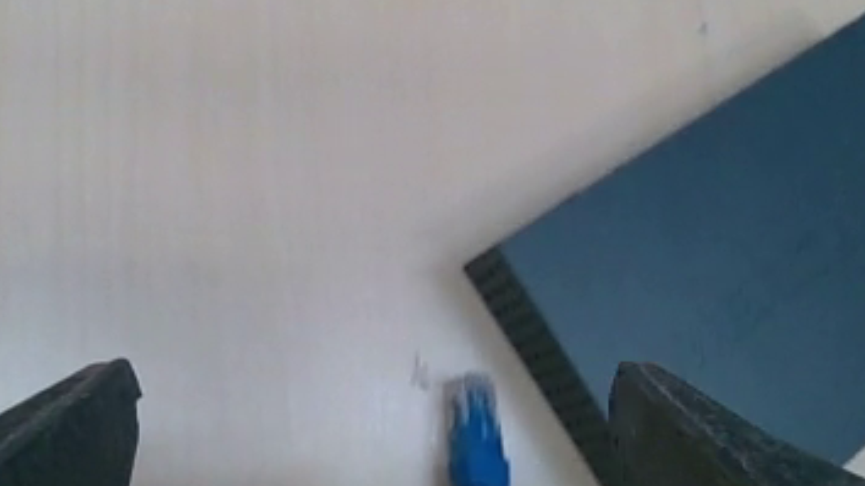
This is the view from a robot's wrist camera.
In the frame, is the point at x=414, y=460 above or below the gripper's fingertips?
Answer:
below
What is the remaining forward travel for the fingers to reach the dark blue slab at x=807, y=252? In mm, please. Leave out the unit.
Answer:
88
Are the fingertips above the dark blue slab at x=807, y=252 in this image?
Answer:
no
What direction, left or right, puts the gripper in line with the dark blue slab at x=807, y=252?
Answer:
right
